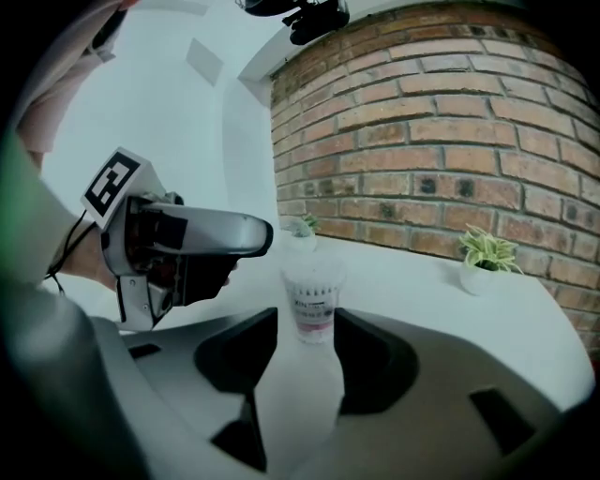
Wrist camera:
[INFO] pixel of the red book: No red book in this image.
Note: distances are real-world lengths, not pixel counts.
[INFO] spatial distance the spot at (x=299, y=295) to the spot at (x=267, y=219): 0.497 meters.
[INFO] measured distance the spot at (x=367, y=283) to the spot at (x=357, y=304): 0.049 meters.
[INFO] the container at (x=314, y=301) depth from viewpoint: 0.099 meters.
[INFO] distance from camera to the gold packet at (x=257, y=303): No gold packet visible.
